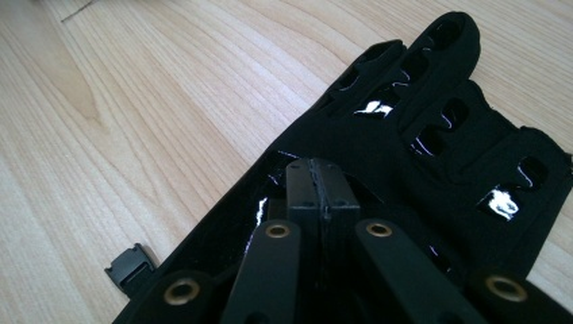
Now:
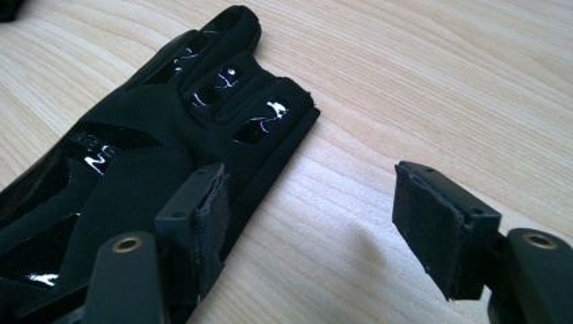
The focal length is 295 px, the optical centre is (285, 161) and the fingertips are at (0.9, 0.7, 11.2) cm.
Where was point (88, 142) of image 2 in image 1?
[291, 179]
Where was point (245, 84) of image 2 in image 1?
[472, 128]
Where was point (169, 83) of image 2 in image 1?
[386, 118]
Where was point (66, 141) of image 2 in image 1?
[261, 173]
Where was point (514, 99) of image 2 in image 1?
out of view
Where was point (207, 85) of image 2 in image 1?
[429, 126]
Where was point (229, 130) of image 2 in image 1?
[470, 195]
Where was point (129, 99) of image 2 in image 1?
[336, 132]
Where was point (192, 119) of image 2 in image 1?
[419, 173]
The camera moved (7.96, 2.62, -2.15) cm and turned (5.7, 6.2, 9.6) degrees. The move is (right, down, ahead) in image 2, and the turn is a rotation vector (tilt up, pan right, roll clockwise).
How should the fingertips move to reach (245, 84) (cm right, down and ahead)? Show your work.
In image 1: (472, 128)
Lens distortion: small
With the camera's turn undone = (472, 128) rotated by (-5.7, -6.2, -9.6) degrees = (423, 132)
Disparity in x = 423 - 245 = 178 px
Pixels from centre = 423 - 285 = 138 px
Depth = (focal length · move right - pixels from centre · move ahead) / disparity = (295 · 7.96 - 138 · (-2.15)) / 178 = (2348.2 - (-296.7)) / 178 = 2644.9 / 178 = 14.9 cm
Right of the camera = (x - centre x) · depth / focal length = (245 - 285) · 14.9 / 295 = -2.0 cm
Down from the camera = (y - centre y) · depth / focal length = (84 - 161) · 14.9 / 295 = -3.9 cm
From the fingertips = (right, down, depth) - fingertips = (-2.0, -3.9, 14.9) - (0.9, 0.7, 11.2) = (-2.9, -4.6, 3.7) cm
Is that point where the fingertips would close? no
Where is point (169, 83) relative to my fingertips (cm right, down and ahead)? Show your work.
In image 1: (386, 118)
Lens distortion: small
With the camera's turn undone = (386, 118) rotated by (-5.7, -6.2, -9.6) degrees = (345, 135)
Disparity in x = 345 - 169 = 176 px
Pixels from centre = 345 - 285 = 60 px
Depth = (focal length · move right - pixels from centre · move ahead) / disparity = (295 · 7.96 - 60 · (-2.15)) / 176 = (2348.2 - (-129)) / 176 = 2477.2 / 176 = 14.1 cm
Right of the camera = (x - centre x) · depth / focal length = (169 - 285) · 14.1 / 295 = -5.5 cm
Down from the camera = (y - centre y) · depth / focal length = (83 - 161) · 14.1 / 295 = -3.7 cm
From the fingertips = (right, down, depth) - fingertips = (-5.5, -3.7, 14.1) - (0.9, 0.7, 11.2) = (-6.4, -4.4, 2.9) cm
Is that point where the fingertips would close? no
